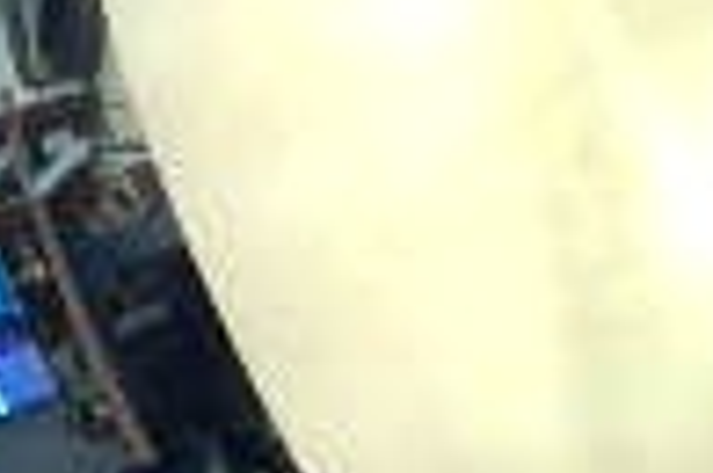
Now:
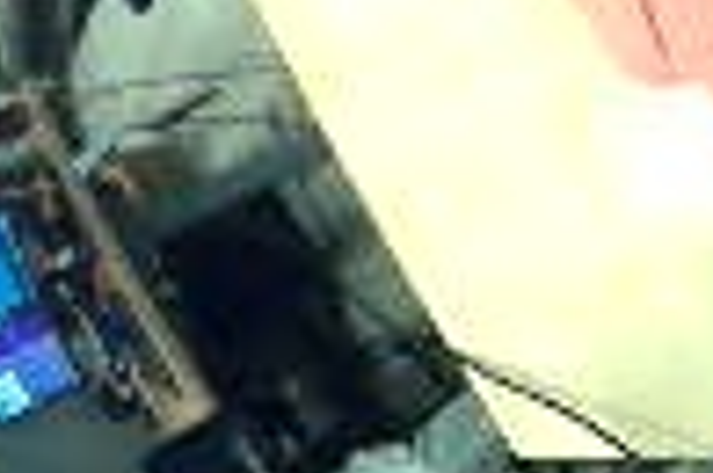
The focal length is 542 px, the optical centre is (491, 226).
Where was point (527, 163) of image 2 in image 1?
[334, 316]
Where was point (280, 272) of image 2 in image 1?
hidden
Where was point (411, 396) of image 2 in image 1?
hidden
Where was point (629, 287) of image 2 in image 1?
out of view
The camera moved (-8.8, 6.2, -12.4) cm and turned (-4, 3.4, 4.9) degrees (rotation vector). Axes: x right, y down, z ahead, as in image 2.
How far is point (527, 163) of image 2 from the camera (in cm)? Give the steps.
Match in image 1: (334, 316)
Lens distortion: small
With the camera's turn undone = (334, 316) rotated by (4, -3.4, -4.9) degrees = (307, 293)
Disparity in x = 307 − 527 = -220 px
Pixels from centre = 307 − 491 = -184 px
Depth = (focal length × move right − pixels from centre × move ahead) ÷ disparity = (542 × (-8.8) − (-184) × (-12.4)) ÷ (-220) = (-4769.6 − 2281.6) ÷ (-220) = -7051.2 ÷ (-220) = 32.1 cm
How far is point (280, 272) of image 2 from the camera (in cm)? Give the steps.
Match in image 1: hidden, so can't triangulate
Depth by eye ≈ 200.9 cm
